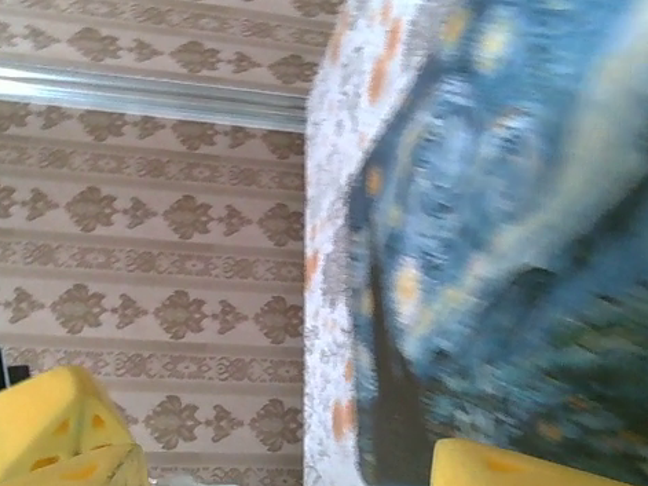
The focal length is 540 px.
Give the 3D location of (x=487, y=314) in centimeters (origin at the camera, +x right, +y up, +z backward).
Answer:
(3.8, -1.7, -12.7)

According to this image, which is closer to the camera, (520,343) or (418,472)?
(520,343)

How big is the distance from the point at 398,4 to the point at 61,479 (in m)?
0.425

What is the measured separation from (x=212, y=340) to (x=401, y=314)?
1.908ft

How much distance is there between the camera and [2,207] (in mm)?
704

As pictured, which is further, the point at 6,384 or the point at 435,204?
the point at 6,384

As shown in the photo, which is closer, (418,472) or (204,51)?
(418,472)

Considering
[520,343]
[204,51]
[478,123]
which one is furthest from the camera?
[204,51]

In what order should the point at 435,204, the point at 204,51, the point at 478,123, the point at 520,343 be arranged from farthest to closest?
1. the point at 204,51
2. the point at 435,204
3. the point at 478,123
4. the point at 520,343

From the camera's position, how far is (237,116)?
0.818 meters

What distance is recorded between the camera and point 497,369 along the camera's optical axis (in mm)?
121

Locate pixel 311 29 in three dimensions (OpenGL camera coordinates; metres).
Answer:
(-0.017, 0.272, -0.695)

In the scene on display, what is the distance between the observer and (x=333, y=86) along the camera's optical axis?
0.615 metres

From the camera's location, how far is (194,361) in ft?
2.316

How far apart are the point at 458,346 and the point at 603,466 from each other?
2.03 inches

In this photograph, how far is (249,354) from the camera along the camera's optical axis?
727 millimetres

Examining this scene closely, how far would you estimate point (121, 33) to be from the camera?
2.261 feet

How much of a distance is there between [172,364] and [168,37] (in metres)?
0.431

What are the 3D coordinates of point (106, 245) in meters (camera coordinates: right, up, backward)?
(-0.301, -0.004, -0.724)

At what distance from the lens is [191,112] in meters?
0.803

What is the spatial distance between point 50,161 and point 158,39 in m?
0.233

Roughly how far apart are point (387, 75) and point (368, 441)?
0.321 m

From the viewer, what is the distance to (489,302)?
0.127 m
